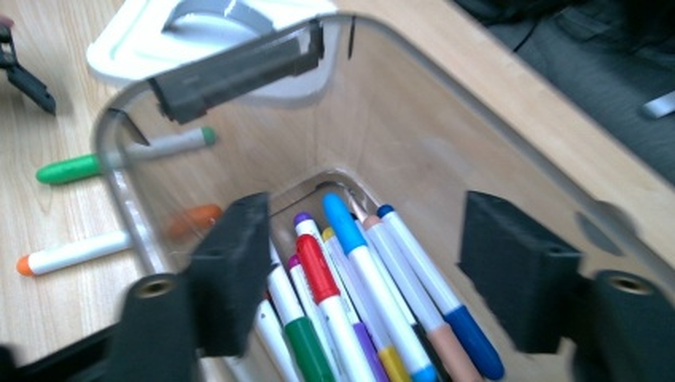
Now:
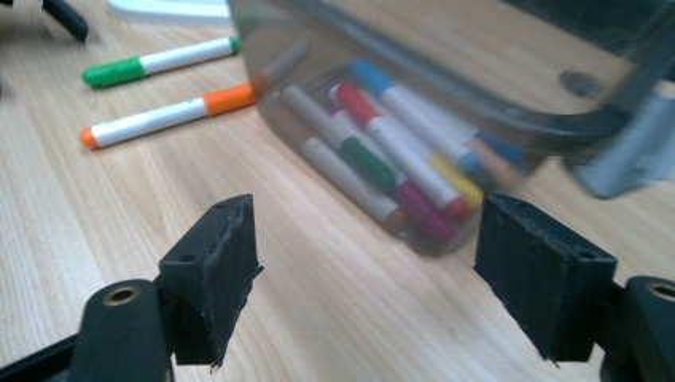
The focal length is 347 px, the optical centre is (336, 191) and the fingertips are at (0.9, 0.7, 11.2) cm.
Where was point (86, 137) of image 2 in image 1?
[22, 268]
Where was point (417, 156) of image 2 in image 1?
out of view
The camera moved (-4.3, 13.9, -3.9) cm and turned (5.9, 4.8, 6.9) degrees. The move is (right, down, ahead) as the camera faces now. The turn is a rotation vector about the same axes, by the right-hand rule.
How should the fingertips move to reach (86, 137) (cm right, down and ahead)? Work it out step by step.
Same point in image 1: (22, 268)
Lens distortion: small
Without the rotation = (22, 268) rotated by (-5.9, -4.8, -6.9) degrees = (-33, 359)
Disparity in y = 359 - 137 = 222 px
Pixels from centre = 359 - 191 = 168 px
Depth = (focal length * move down - pixels from centre * move ahead) / disparity = (347 * 13.9 - 168 * (-3.9)) / 222 = (4823.3 - (-655.2)) / 222 = 5478.5 / 222 = 24.7 cm
Right of the camera ~ -18.0 cm
Down from the camera ~ -3.8 cm
From the fingertips = (right, down, depth) - fingertips = (-18.0, -3.8, 24.7) - (0.9, 0.7, 11.2) = (-18.9, -4.5, 13.5) cm
Would closing now pinch that exact spot? no
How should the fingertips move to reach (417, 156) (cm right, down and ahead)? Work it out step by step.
Same point in image 1: out of view, so can't triangulate
Depth ~ 16.3 cm
Right of the camera = (x - centre x) * depth / focal length = (417 - 336) * 16.3 / 347 = 3.8 cm
Down from the camera = (y - centre y) * depth / focal length = (156 - 191) * 16.3 / 347 = -1.6 cm
From the fingertips = (right, down, depth) - fingertips = (3.8, -1.6, 16.3) - (0.9, 0.7, 11.2) = (2.9, -2.3, 5.1) cm
Would closing now pinch that exact spot? no
